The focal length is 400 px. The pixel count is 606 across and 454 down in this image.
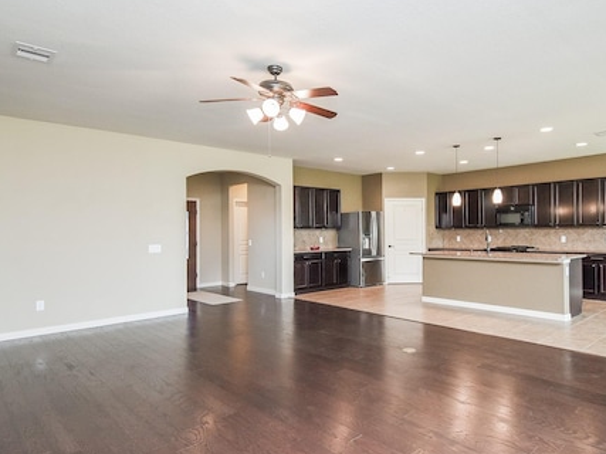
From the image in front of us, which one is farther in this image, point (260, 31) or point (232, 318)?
point (232, 318)

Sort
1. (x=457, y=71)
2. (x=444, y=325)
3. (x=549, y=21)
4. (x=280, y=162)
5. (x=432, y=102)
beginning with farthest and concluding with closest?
(x=280, y=162) > (x=444, y=325) > (x=432, y=102) > (x=457, y=71) > (x=549, y=21)

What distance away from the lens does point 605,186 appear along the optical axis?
6.72m

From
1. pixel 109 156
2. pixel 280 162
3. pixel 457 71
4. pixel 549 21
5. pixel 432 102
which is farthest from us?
pixel 280 162

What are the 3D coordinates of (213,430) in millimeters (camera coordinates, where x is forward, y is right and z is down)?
(2737, -573, 1350)

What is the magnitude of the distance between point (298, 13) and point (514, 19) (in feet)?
4.81

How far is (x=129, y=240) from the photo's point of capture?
6372 mm

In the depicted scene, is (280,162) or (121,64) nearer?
(121,64)

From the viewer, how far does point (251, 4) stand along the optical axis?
8.78 feet

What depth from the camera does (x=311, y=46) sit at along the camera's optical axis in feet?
10.4

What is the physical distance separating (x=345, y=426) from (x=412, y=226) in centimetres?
760

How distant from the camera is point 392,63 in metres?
3.44

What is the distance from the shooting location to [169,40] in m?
3.23

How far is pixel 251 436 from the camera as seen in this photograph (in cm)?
263

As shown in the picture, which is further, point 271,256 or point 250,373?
point 271,256

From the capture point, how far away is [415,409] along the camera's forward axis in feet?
9.31

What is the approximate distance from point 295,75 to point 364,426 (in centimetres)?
300

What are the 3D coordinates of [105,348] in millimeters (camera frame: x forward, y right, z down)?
(4927, -2198, 1390)

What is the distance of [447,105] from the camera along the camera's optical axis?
4.52 m

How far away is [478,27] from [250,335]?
4.22 meters

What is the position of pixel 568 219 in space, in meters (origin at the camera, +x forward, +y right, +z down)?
(7.24, 5.21, -0.16)

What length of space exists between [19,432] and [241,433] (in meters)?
1.49

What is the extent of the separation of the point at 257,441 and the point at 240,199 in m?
8.00
